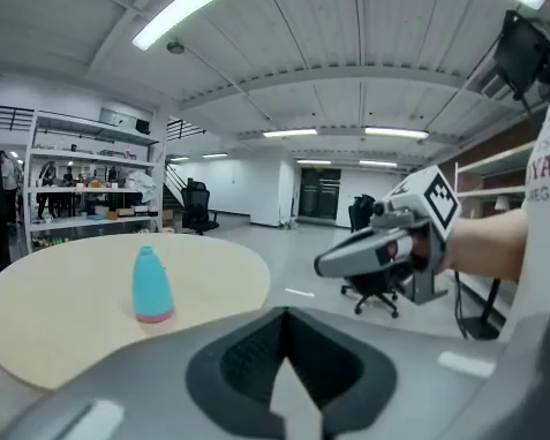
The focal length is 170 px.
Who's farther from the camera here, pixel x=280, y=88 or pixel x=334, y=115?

Pixel x=334, y=115

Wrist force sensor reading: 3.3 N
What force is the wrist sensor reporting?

3.3 N

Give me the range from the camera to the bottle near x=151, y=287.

0.9 ft

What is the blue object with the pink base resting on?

It is standing on the round, pale table.

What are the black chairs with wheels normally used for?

Sitting at a desk

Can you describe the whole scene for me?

This is a large indoor space with a white ceiling, strip lights and a pale floor. A round table with a blue bottle on it stands on the left, near shelves full of assorted items. On the right, a person's arm holds a grey hand-held device with a black-and-white square marker on it.

